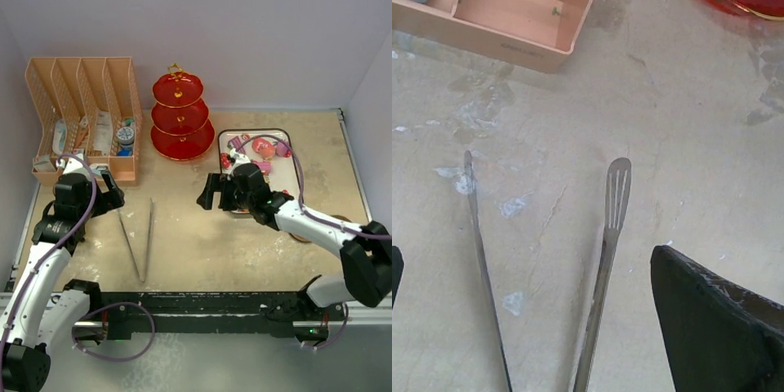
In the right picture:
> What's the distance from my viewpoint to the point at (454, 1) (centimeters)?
Its depth is about 25.7 centimeters.
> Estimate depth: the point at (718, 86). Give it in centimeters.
The camera is 39.0 centimeters from the point at (718, 86).
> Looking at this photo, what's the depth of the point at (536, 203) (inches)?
Maybe 12.5 inches.
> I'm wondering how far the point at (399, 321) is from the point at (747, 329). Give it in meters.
I get 0.255 meters.
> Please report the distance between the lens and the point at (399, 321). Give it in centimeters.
Close to 27.4 centimeters.
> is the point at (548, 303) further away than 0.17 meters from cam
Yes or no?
yes
